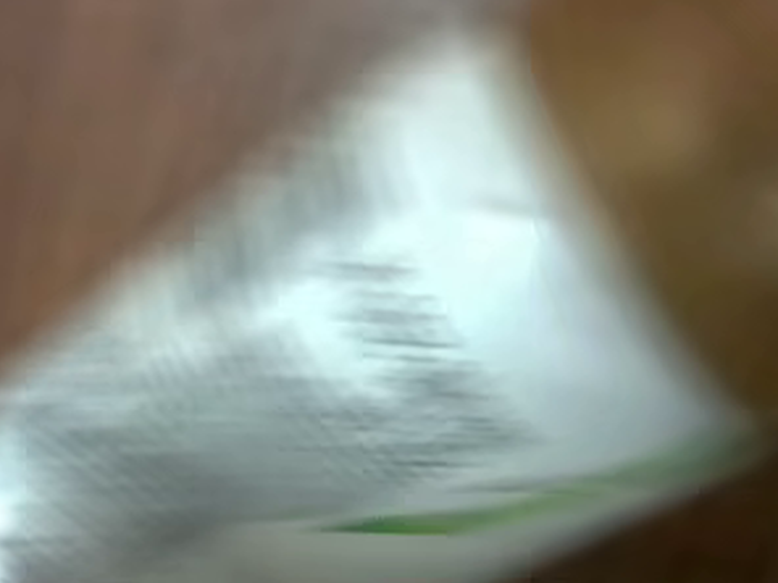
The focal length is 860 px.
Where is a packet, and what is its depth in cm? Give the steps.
Location: (285, 431)
Endpoints: (260, 160), (533, 569)
Size in pixels = √((533 - 260)² + (569 - 160)²) = 492 px
Actual size ≈ 7.4 cm
Depth = focal length × actual size / size in pixels = 860 × 7.4 / 492 = 12.9 cm
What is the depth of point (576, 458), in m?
0.122
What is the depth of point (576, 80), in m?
0.110
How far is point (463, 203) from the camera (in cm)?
11.9
